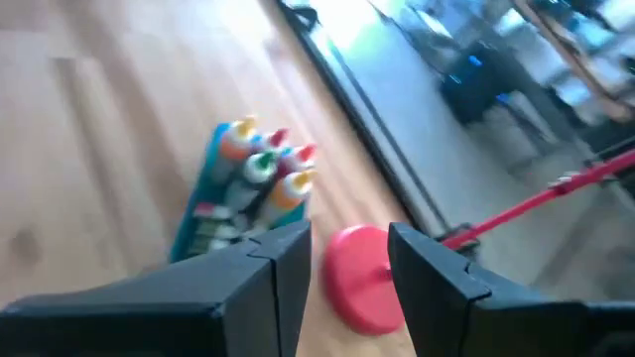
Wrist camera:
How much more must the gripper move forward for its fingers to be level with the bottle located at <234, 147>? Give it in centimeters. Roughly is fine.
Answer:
24 centimeters
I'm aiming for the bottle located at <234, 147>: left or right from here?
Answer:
Left
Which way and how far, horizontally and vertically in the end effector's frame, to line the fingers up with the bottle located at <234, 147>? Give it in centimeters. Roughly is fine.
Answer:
11 centimeters to the left, 3 centimeters down
